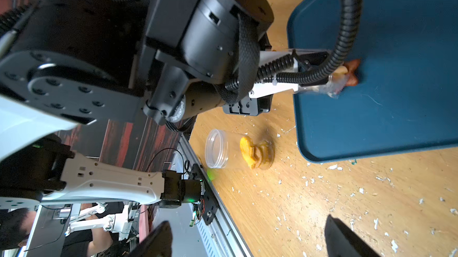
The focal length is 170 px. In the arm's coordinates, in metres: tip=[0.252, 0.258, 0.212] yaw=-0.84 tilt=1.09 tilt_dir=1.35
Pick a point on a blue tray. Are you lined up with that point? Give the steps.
Blue tray: pixel (412, 96)
Going straight down, the gripper lands at: (367, 211)
Error right in the picture ≈ 0.073 m
Error up in the picture ≈ 0.122 m
Picture right, in the arm's axes = (cos(yaw), sin(yaw)) = (cos(-0.84), sin(-0.84)) = (0.667, -0.745)
Picture up, in the arm's axes = (-sin(yaw), cos(yaw)) = (0.745, 0.667)
Move = error right * picture right + error up * picture up = 0.073 * (0.667, -0.745) + 0.122 * (0.745, 0.667) = (0.140, 0.027) m
New position = tip + move = (0.252, 0.258) + (0.140, 0.027) = (0.392, 0.285) m
Length of the move = sqrt(0.140^2 + 0.027^2) = 0.143 m
Lined up (within 0.02 m)? 0.143 >= 0.02, so no
